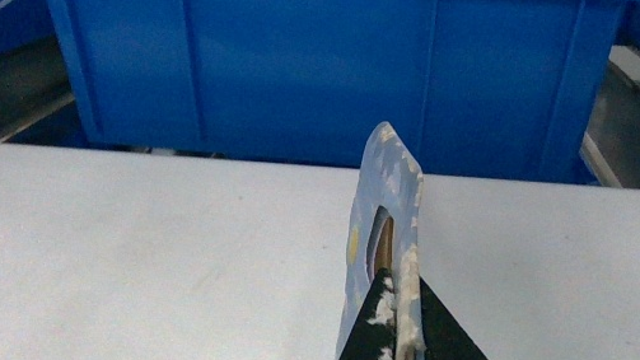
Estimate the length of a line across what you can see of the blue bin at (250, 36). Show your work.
Physical size ≈ 43.7 cm
Endpoints: (56, 24), (605, 58)
Size in the image = √((605 - 56)² + (58 - 24)²) = 550 px
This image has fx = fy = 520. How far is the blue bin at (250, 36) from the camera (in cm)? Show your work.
Depth = focal length × physical size / size in the image = 520 × 43.7 / 550 = 41.3 cm
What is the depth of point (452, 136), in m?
0.423
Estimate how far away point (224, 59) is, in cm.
41.6
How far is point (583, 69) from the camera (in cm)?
38.3
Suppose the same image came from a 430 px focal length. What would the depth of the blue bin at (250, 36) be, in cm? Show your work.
Depth = focal length × physical size / size in the image = 430 × 43.7 / 550 = 34.2 cm
